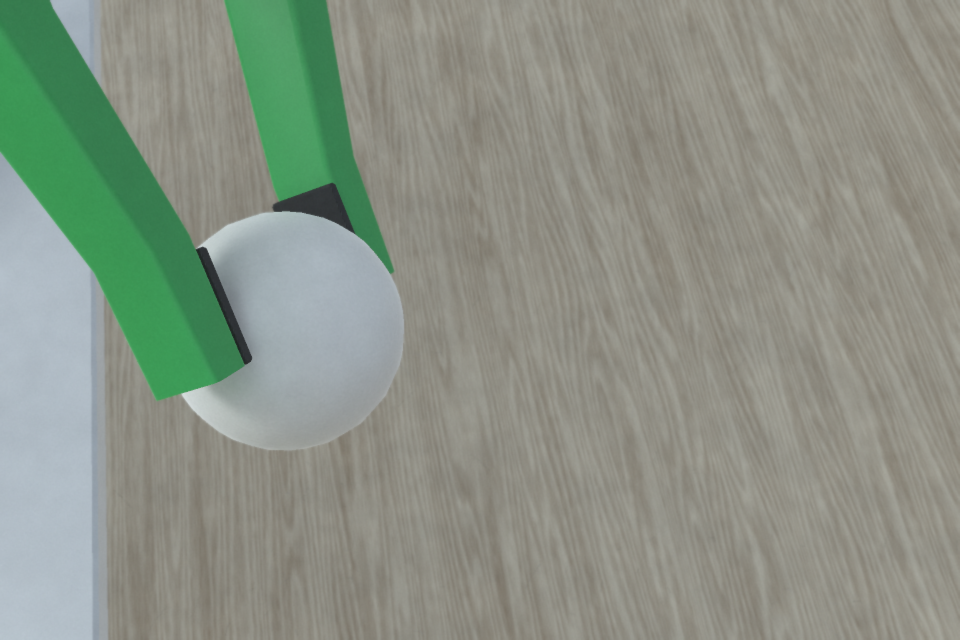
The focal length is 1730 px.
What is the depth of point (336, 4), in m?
2.297
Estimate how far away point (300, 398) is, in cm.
29.4
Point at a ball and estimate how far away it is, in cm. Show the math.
Pixel: (302, 331)
Opposite edges: (284, 449), (309, 215)
Size in pixels = sqrt((309 - 284)^2 + (449 - 215)^2) = 235 px
Actual size: about 4.1 cm
Distance = focal length * actual size / size in pixels = 1730 * 4.1 / 235 = 30.2 cm
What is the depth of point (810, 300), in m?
1.978
